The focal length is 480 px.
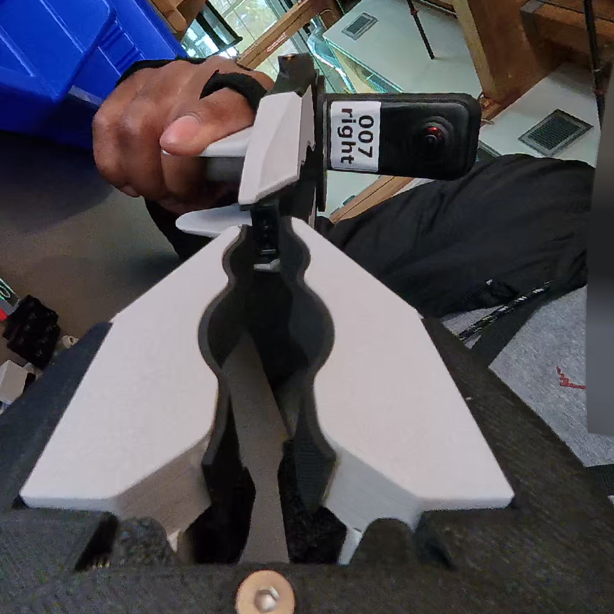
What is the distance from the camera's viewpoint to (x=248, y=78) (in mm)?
215

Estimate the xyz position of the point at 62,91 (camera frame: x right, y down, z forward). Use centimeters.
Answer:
(-12.6, -11.0, 22.6)

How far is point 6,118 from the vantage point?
208 millimetres

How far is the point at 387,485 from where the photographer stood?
0.069 m

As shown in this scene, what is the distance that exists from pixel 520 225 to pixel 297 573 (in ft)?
1.299

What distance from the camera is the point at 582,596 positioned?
2.36 inches

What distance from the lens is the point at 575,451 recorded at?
0.306 m

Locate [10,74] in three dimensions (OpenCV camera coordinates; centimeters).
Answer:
(-13.4, -10.5, 19.6)

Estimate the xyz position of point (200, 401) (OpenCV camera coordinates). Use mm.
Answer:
(-18, 15, 78)

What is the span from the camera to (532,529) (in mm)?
66

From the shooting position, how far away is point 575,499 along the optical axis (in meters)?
0.069

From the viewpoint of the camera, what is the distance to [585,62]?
433.2cm

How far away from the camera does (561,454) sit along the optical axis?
0.246ft
